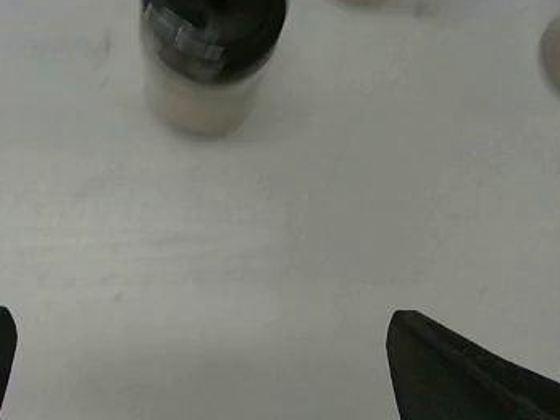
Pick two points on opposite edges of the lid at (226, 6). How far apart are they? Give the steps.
Actual span ≈ 6.5 cm
Endpoints: (142, 6), (286, 6)
Span in pixels = 286 − 142 = 144 px
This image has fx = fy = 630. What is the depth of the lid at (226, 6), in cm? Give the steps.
Depth = focal length × actual span ÷ span in pixels = 630 × 6.5 ÷ 144 = 28.4 cm
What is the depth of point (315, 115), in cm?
38.6
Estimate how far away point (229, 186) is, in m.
0.38
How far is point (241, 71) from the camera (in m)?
0.29
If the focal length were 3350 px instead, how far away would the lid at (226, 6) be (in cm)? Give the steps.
Depth = focal length × actual span ÷ span in pixels = 3350 × 6.5 ÷ 144 = 151.2 cm
